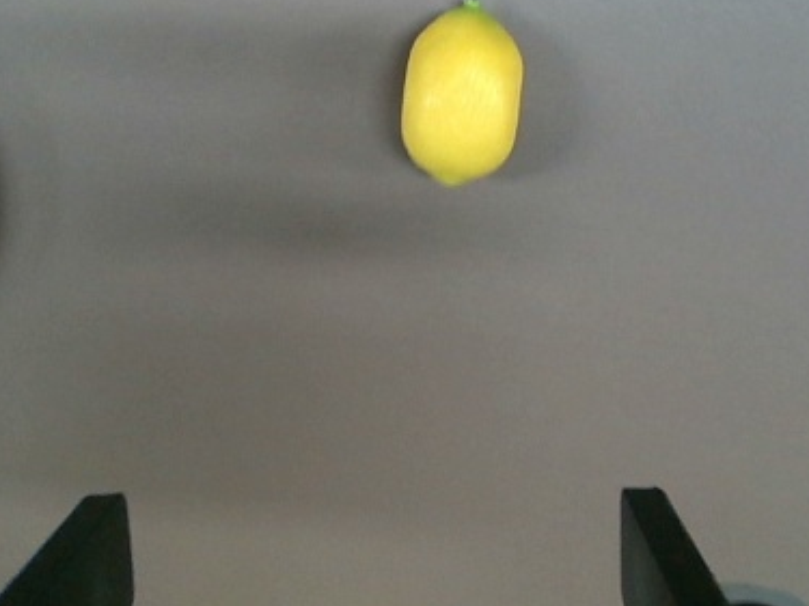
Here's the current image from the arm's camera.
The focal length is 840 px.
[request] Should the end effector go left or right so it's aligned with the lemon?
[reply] Right
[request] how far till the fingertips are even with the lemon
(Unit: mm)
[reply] 234 millimetres
